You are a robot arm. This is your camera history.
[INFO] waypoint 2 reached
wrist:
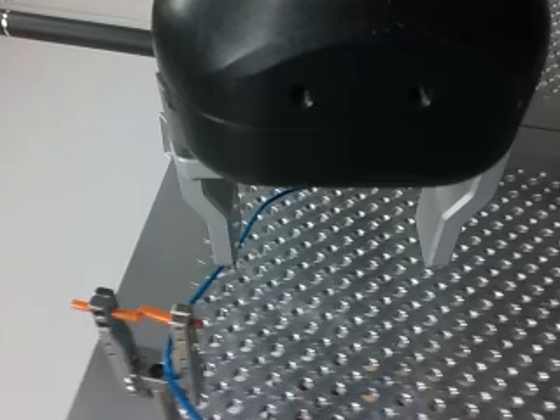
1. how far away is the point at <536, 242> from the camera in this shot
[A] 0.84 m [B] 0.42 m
B
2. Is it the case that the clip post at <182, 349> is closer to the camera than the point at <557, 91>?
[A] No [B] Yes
B
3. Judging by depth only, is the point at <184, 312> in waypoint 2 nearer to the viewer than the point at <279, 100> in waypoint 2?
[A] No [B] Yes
A
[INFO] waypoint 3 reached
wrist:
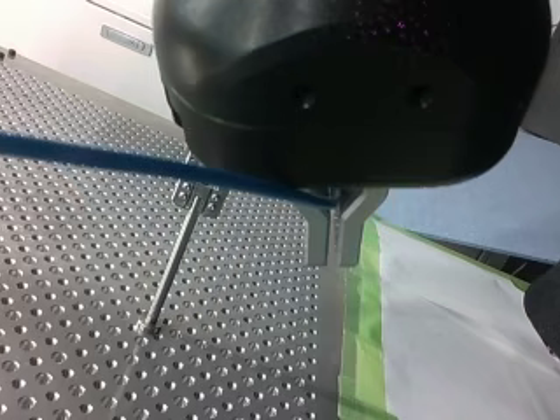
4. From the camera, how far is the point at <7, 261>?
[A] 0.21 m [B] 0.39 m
B
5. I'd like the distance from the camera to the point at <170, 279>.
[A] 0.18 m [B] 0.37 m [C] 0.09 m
B
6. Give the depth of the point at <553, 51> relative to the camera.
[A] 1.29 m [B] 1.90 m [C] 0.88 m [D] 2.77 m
A
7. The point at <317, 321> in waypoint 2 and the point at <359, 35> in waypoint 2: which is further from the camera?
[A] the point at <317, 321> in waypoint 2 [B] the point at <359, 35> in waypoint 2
A
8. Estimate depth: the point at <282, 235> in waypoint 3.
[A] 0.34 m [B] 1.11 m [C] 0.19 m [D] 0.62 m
D
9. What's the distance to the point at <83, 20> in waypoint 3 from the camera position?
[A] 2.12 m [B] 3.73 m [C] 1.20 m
C
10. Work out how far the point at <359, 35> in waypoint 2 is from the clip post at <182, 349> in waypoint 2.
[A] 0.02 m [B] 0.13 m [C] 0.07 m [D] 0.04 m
B
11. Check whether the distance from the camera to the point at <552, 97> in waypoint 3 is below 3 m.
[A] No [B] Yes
B
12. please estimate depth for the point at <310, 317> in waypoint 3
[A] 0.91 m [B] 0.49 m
B
